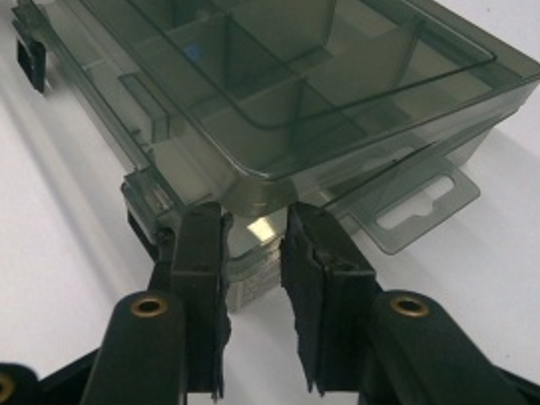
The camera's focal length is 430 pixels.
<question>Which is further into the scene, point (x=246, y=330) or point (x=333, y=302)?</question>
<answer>point (x=246, y=330)</answer>
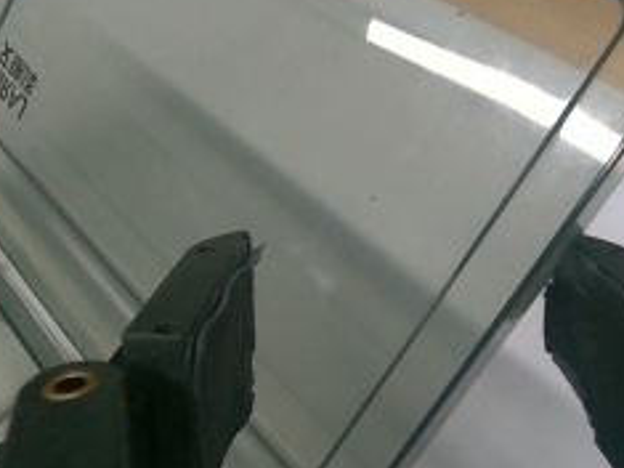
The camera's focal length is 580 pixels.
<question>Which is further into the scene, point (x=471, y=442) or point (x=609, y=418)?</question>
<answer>point (x=471, y=442)</answer>
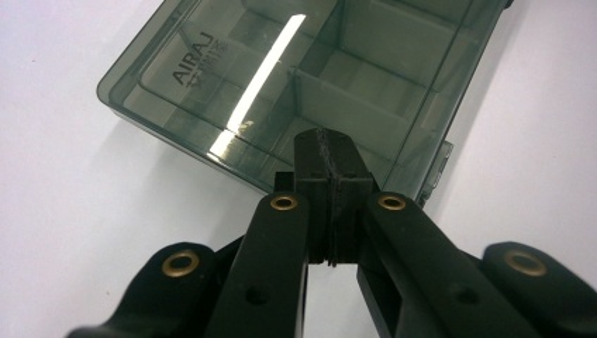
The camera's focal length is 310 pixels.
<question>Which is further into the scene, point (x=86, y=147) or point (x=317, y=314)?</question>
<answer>point (x=86, y=147)</answer>
